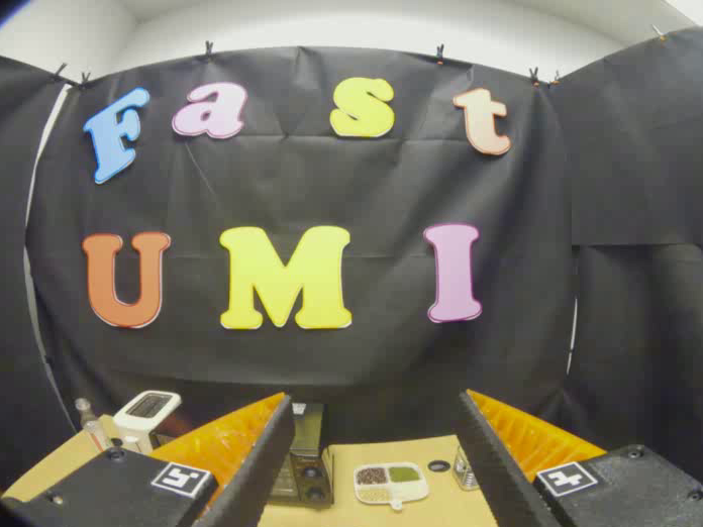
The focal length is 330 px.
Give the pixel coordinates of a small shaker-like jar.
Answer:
[466,473]

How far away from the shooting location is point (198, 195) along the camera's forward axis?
816mm

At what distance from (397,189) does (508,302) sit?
19.10 inches

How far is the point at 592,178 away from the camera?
0.768m

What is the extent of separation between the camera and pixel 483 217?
0.855 metres

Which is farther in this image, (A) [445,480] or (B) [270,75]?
(B) [270,75]

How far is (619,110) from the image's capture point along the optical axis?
605mm

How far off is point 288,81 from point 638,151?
1058 millimetres

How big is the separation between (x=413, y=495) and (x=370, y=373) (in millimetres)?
394

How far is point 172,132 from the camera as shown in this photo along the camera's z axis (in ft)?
2.612

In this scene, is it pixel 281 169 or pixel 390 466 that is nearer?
pixel 390 466

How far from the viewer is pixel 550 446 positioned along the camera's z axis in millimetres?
78

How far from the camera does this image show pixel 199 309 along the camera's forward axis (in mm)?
799

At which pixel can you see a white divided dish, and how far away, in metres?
(390, 484), 0.536 metres

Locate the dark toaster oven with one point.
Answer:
(304, 468)

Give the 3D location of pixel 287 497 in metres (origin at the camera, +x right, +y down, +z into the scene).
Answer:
(-0.137, 0.508, 0.452)

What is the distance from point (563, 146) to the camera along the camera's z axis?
0.872 metres

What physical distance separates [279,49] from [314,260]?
80.8 centimetres

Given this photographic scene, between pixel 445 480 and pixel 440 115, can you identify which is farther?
pixel 440 115

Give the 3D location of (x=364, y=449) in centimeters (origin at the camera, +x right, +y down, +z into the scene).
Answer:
(2.2, 55.4, 71.4)
